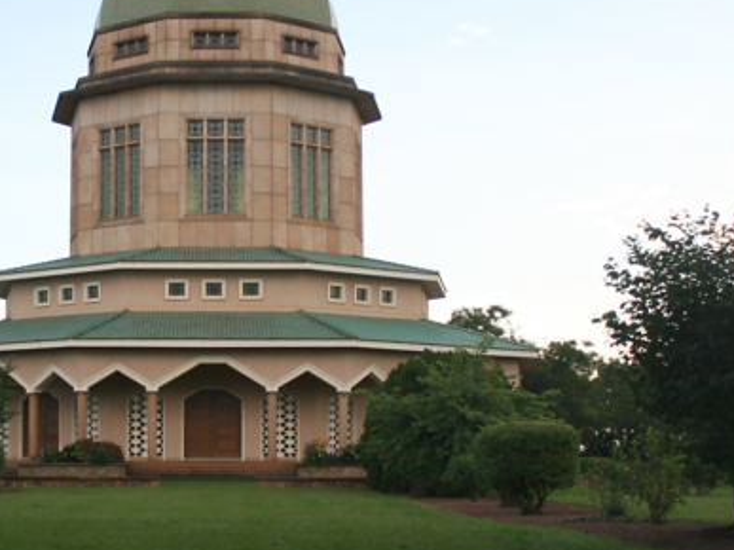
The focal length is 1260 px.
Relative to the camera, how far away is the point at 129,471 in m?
36.3

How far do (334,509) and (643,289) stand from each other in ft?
22.9

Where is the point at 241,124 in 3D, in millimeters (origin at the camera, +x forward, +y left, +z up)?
(46241, 4643, 5565)

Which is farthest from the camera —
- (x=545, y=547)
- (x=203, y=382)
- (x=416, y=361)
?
(x=203, y=382)

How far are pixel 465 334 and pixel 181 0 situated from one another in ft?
53.9

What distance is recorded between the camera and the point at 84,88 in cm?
4690

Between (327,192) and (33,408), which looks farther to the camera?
(327,192)

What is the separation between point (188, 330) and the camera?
1536 inches

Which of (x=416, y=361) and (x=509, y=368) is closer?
(x=416, y=361)

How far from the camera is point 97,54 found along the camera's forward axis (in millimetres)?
47903

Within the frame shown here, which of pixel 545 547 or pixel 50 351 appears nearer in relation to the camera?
pixel 545 547

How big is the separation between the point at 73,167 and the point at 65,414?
11.5 meters

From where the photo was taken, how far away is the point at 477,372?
29520 mm

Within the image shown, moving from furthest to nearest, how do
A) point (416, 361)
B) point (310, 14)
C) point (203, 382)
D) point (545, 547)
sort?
point (310, 14)
point (203, 382)
point (416, 361)
point (545, 547)

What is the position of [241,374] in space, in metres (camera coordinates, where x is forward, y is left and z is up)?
(40.84, 4.10, -3.24)

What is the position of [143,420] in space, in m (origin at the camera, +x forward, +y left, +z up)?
(40.63, 7.31, -4.75)

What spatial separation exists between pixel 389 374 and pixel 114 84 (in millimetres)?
16706

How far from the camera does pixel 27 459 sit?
1435 inches

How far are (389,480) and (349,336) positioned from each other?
30.3 feet

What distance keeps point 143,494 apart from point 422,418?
6.39 metres

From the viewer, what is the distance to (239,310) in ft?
138

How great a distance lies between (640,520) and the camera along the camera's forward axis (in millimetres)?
20057

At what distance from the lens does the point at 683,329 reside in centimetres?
1727
